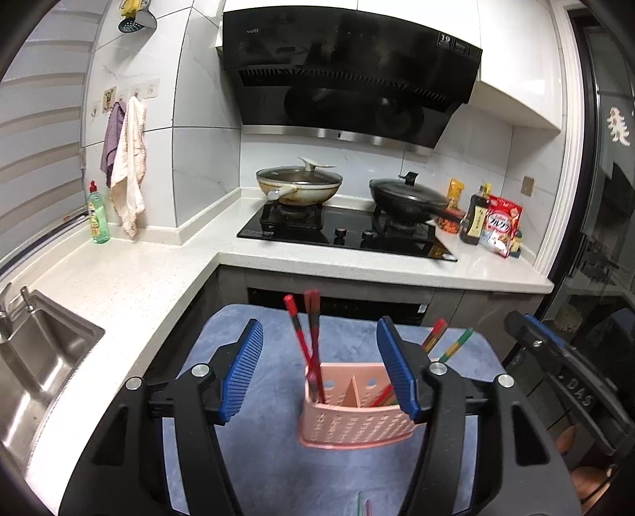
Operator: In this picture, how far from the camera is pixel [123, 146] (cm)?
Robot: Roughly 48.3 cm.
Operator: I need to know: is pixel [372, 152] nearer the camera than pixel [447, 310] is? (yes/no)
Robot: no
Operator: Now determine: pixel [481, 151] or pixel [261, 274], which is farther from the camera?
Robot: The farther one is pixel [481, 151].
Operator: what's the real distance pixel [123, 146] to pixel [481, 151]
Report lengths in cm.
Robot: Somewhere around 155.4 cm.
